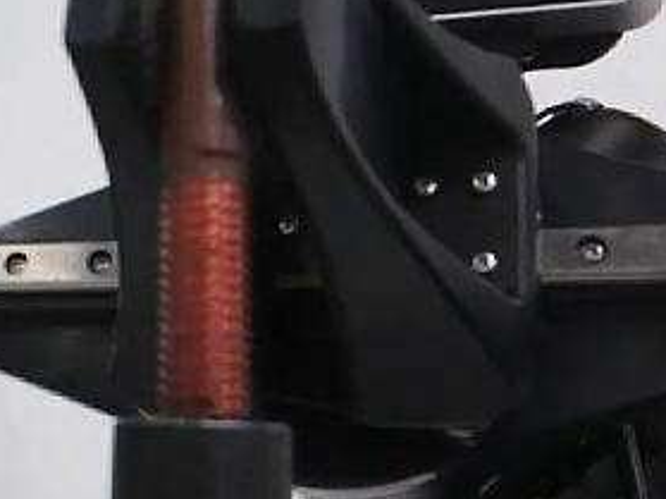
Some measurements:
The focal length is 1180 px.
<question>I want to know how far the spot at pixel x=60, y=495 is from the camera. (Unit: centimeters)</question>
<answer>Roughly 78.3 cm</answer>
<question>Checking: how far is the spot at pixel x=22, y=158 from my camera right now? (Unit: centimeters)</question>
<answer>Roughly 79.4 cm</answer>
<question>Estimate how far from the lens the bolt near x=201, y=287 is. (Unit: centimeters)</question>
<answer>Roughly 11.1 cm</answer>
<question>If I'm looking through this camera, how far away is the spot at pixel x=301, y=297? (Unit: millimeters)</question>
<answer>Roughly 180 mm</answer>
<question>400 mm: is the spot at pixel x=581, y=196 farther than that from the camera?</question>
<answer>No</answer>
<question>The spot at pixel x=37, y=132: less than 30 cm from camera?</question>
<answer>No</answer>
